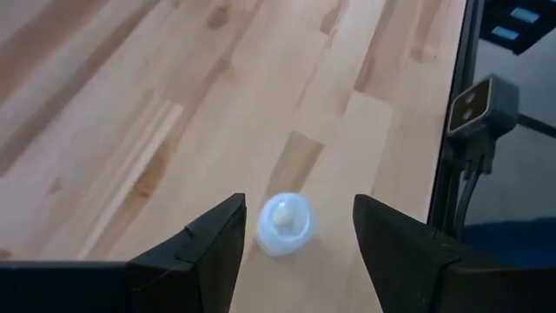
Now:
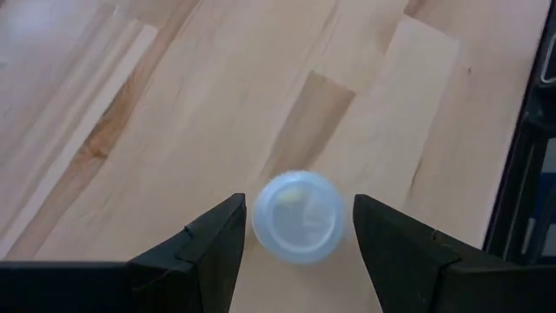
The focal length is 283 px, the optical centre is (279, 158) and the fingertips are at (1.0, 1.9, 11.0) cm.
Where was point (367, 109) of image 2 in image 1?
[332, 156]
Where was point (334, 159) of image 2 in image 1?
[311, 192]
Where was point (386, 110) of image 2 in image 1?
[346, 157]
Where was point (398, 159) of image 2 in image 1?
[356, 191]
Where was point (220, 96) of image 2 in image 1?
[229, 150]
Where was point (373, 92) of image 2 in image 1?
[336, 144]
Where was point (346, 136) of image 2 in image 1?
[318, 175]
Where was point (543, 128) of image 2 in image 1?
[455, 162]
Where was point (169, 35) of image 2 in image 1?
[192, 110]
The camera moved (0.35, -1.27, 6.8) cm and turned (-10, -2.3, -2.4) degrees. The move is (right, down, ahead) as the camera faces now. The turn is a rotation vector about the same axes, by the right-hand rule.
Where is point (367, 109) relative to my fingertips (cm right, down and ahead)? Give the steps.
Match in image 1: (332, 156)
Lens distortion: small
Corrected for the turn = (332, 156) rotated by (10, 2.3, 2.4) degrees = (346, 108)
Shift in x = 346 − 367 = -21 px
Pixels from centre = 346 − 279 = 67 px
Depth = (focal length × move right − pixels from centre × move ahead) ÷ shift = (283 × 0.35 − 67 × 6.8) ÷ (-21) = (99.05 − 455.6) ÷ (-21) = -356.55 ÷ (-21) = 17.0 cm
Right of the camera = (x − centre x) × depth ÷ focal length = (367 − 279) × 17.0 ÷ 283 = 5.3 cm
Down from the camera = (y − centre y) × depth ÷ focal length = (109 − 158) × 17.0 ÷ 283 = -2.9 cm
Offset = (right, down, depth) − fingertips = (5.3, -2.9, 17.0) − (1.0, 1.9, 11.0) = (4.3, -4.8, 6.0) cm
Would closing now pinch that exact spot? no
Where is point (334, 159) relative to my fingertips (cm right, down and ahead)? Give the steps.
Match in image 1: (311, 192)
Lens distortion: small
Corrected for the turn = (311, 192) rotated by (10, 2.3, 2.4) degrees = (322, 144)
Shift in y = 144 − 159 = -15 px
Pixels from centre = 144 − 158 = -14 px
Depth = (focal length × move down − pixels from centre × move ahead) ÷ shift = (283 × (-1.27) − (-14) × 6.8) ÷ (-15) = (-359.41 − (-95.2)) ÷ (-15) = -264.21 ÷ (-15) = 17.6 cm
Right of the camera = (x − centre x) × depth ÷ focal length = (334 − 279) × 17.6 ÷ 283 = 3.4 cm
Down from the camera = (y − centre y) × depth ÷ focal length = (159 − 158) × 17.6 ÷ 283 = 0.1 cm
Offset = (right, down, depth) − fingertips = (3.4, 0.1, 17.6) − (1.0, 1.9, 11.0) = (2.4, -1.8, 6.6) cm
Would closing now pinch that exact spot? no
